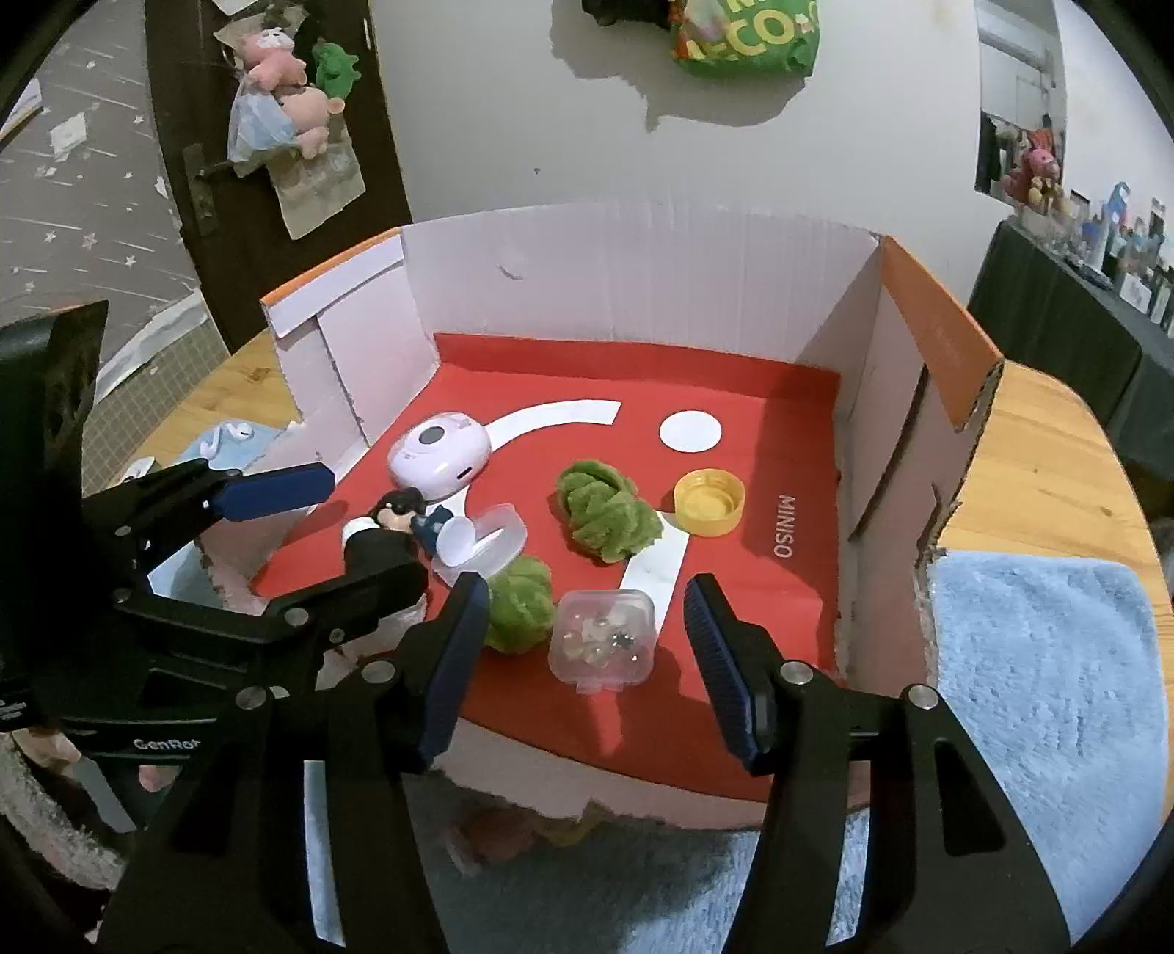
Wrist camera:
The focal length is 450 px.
What distance is there between the cardboard box at <654, 279> and the yellow cap at <706, 498>?
[a] 0.236 m [b] 0.058 m [c] 0.117 m
Answer: c
Width of the yellow cap please.
[a] 0.030 m [b] 0.143 m [c] 0.050 m [d] 0.085 m
Answer: a
Report the depth value at the cardboard box.
[a] 0.121 m [b] 0.220 m
Answer: b
